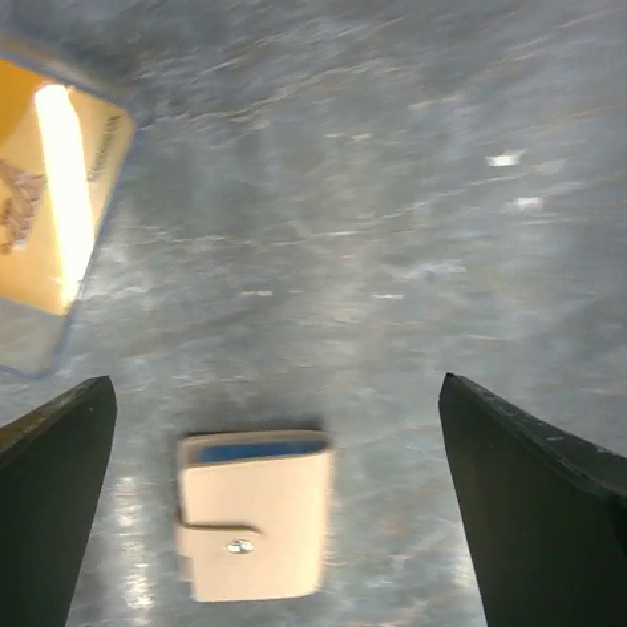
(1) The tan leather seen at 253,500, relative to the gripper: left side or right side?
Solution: left
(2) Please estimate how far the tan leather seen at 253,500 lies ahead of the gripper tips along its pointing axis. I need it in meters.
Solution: about 0.032 m
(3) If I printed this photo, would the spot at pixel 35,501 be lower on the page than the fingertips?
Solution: yes
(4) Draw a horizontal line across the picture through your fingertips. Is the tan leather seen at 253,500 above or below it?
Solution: below
